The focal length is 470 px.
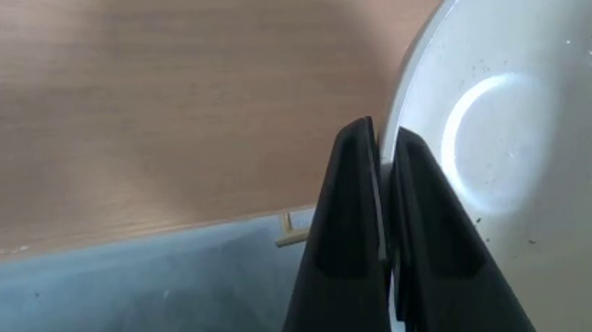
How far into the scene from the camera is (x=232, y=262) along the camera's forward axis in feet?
3.12

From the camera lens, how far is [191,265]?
3.010ft

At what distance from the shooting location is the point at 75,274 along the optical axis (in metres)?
0.83

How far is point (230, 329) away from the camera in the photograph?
0.92m

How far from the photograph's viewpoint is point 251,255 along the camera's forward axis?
0.97 meters

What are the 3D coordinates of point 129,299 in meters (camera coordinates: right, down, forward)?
(-0.293, 0.238, 0.860)

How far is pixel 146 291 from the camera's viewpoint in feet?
2.87

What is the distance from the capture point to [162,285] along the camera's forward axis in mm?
888

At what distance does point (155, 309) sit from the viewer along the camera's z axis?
87.4 cm

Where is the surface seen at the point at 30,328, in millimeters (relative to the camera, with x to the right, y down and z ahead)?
(-424, 262, 792)

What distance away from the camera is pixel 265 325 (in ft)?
3.12

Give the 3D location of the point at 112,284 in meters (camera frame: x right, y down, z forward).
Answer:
(-0.319, 0.207, 0.851)
